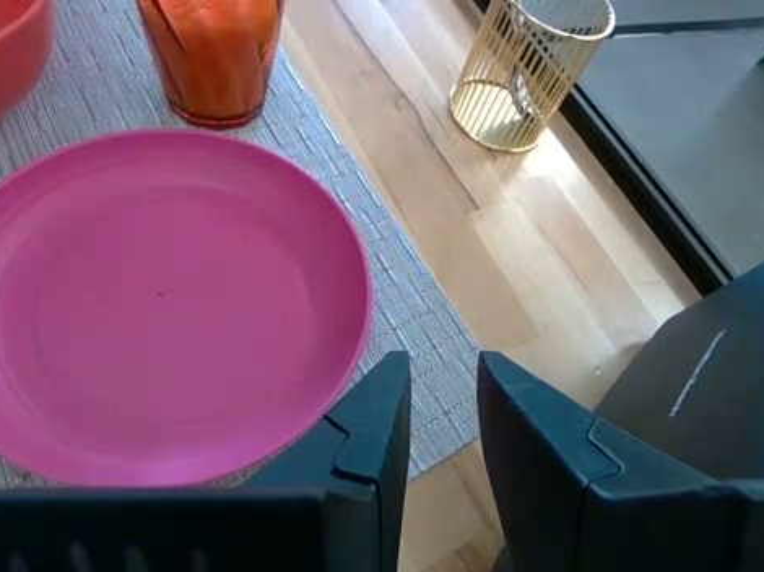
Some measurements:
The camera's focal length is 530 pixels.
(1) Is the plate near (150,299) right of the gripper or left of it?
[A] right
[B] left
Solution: B
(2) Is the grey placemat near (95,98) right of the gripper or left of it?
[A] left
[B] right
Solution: A
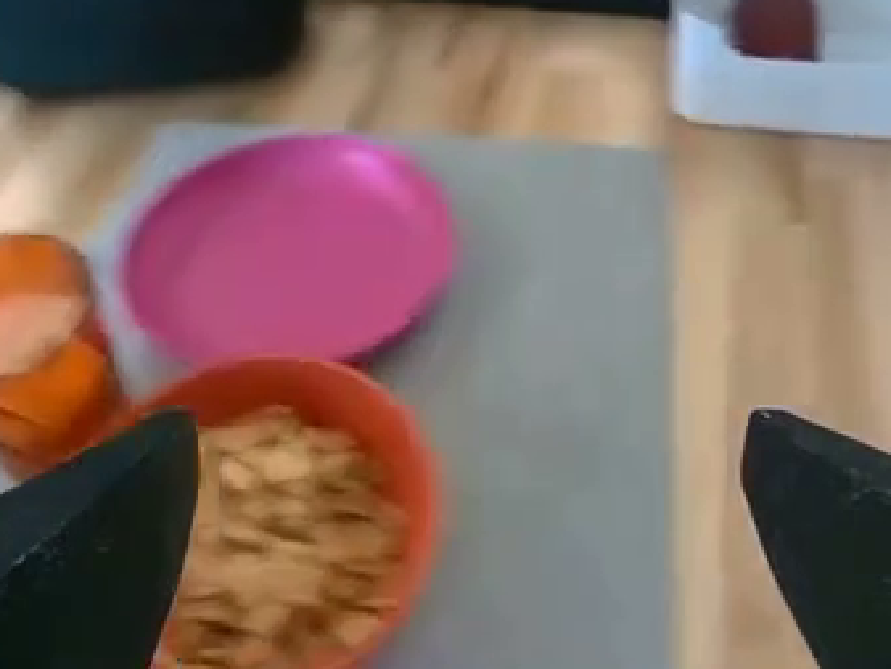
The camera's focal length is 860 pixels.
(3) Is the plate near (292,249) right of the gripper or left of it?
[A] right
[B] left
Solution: B
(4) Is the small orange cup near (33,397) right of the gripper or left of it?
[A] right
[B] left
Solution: B
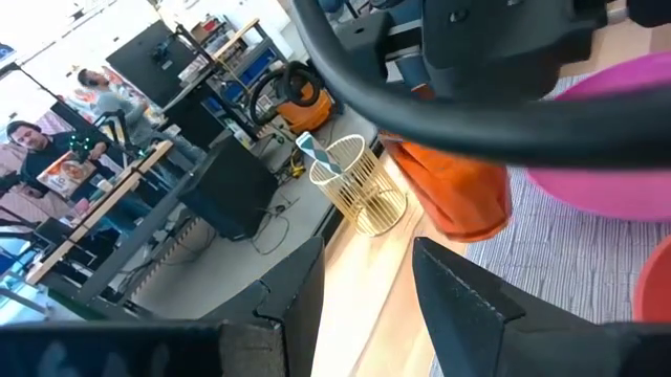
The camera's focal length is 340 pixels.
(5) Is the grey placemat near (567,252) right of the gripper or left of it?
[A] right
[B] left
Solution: A
